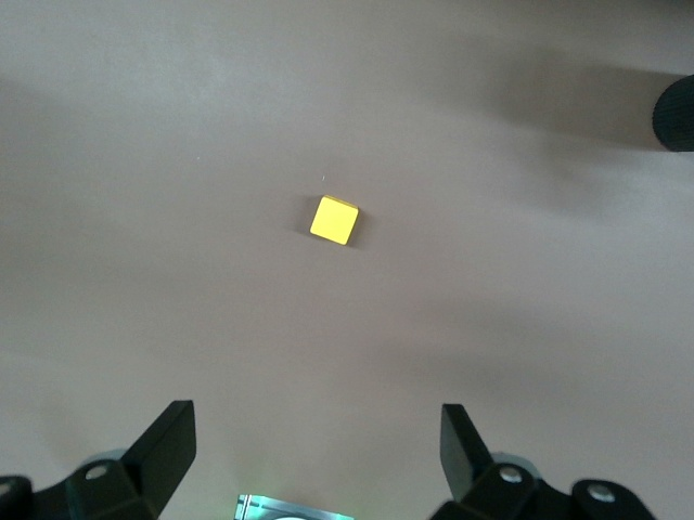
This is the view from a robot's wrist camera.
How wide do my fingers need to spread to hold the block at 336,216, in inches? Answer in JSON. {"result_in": 1.9}
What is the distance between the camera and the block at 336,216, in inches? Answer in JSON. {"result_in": 21.1}
